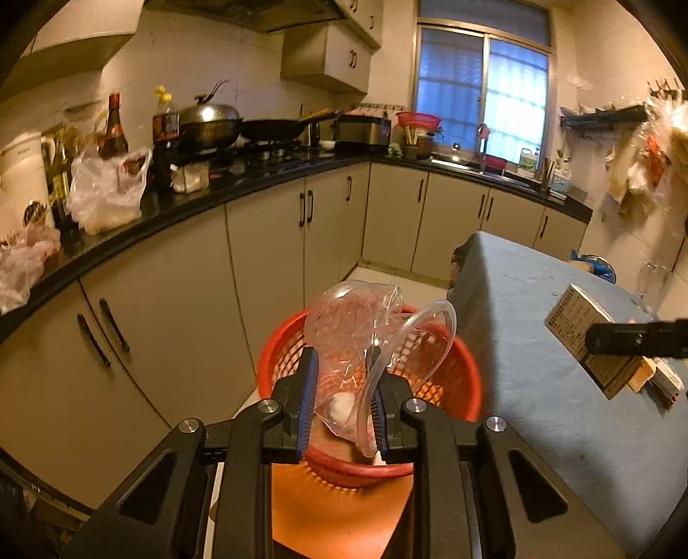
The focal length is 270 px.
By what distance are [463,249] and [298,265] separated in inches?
24.84

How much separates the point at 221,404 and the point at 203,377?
0.175m

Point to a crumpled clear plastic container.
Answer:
[366,336]

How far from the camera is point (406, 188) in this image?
57.98 inches

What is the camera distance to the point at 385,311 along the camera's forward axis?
0.139m

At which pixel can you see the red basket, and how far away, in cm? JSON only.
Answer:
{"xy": [465, 379], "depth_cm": 22.9}

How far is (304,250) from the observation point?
105.8 centimetres

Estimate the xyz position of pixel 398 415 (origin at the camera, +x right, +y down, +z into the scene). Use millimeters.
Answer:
(18, 41, 76)

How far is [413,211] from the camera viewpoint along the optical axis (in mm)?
1526

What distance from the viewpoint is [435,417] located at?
7.1cm

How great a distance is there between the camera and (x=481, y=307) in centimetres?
36.8

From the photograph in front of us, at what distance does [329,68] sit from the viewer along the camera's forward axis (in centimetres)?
112.0

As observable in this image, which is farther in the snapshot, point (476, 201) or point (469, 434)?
point (476, 201)

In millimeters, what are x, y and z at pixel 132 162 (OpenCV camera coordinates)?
(-441, -261, 376)

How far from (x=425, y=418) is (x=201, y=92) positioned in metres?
1.319

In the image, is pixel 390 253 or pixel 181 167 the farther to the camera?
pixel 390 253

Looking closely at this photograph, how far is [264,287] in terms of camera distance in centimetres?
85.9

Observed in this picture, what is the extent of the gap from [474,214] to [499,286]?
1.196m

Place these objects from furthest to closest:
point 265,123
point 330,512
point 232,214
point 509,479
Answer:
point 265,123
point 232,214
point 330,512
point 509,479
